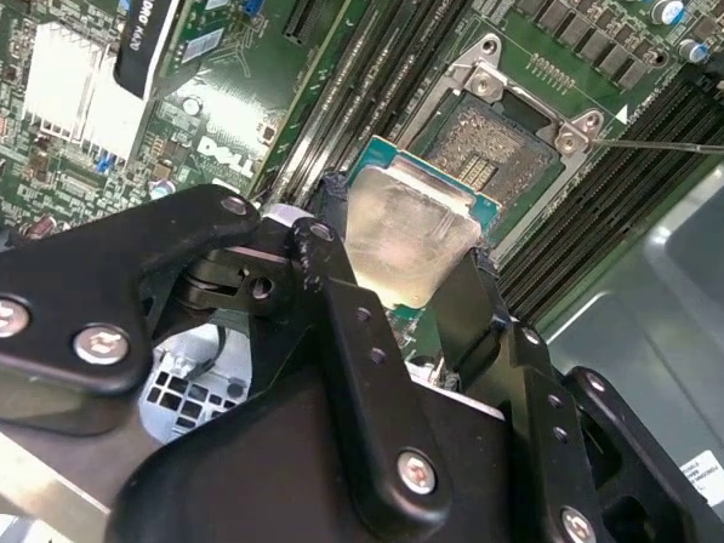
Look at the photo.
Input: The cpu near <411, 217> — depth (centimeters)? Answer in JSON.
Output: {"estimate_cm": 14}
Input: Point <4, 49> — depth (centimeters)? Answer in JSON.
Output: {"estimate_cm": 19}
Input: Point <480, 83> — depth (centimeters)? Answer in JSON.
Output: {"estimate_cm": 19}
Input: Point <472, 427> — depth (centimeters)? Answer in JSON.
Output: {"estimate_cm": 8}
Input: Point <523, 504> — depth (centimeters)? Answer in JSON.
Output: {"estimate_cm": 7}
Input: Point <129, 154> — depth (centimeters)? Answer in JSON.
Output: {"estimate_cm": 21}
